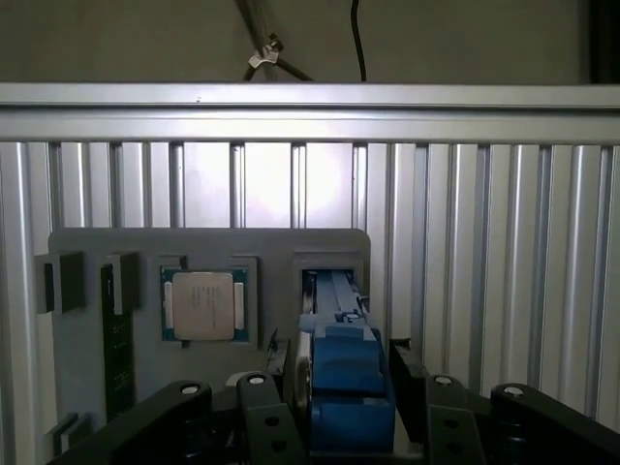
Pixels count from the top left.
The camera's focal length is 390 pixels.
Measured from the camera, the farther of point [201, 31] and the dark memory stick seen at [118, 339] is point [201, 31].
The distance from the camera to point [579, 389] comes out to 10.1 inches.
The estimated distance from the dark memory stick seen at [118, 339] to point [580, 127] is 12.7 inches.
